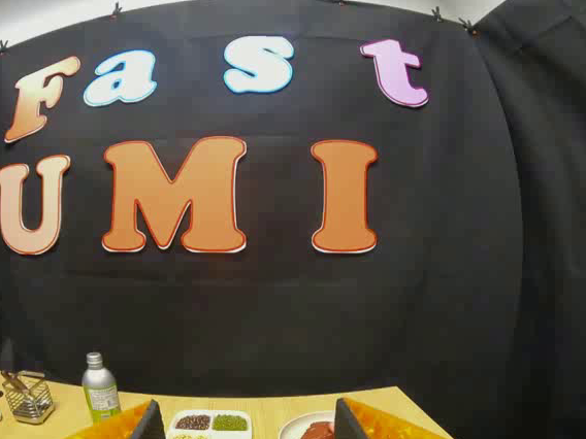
Q1. Is the spot at 91,363 nearer to the camera than the spot at 433,194, or the other way round?
A1. the spot at 91,363

Q2. How far away does the spot at 435,299 sit from the point where this was shot? In millimeters, please.
A2. approx. 821 mm

Q3. Depth of the spot at 334,167 from the viewer? In millimeters, please.
A3. approx. 832 mm

Q4. What distance is the spot at 65,156 from the camera at? In millimeters, please.
A4. approx. 790 mm

Q5. What's the depth of the spot at 320,171 in this frame? In millimeters, please.
A5. approx. 828 mm

